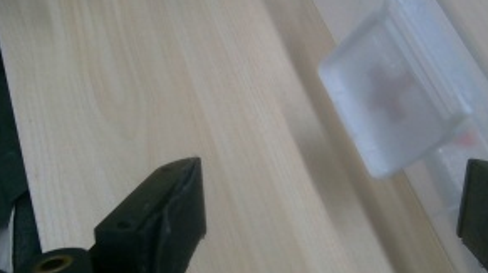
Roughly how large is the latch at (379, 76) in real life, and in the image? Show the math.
Real size ≈ 7.1 cm
Opposite edges: (351, 31), (427, 154)
Size in the image = √((427 - 351)² + (154 - 31)²) = 145 px
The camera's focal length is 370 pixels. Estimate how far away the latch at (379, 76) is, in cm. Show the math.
Distance from the camera = focal length · real size / size in the image = 370 · 7.1 / 145 = 18.1 cm
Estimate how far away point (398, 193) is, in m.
0.226
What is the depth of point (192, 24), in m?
0.254
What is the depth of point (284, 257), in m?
0.210
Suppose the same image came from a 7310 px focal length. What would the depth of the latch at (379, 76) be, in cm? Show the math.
Distance from the camera = focal length · real size / size in the image = 7310 · 7.1 / 145 = 357.9 cm
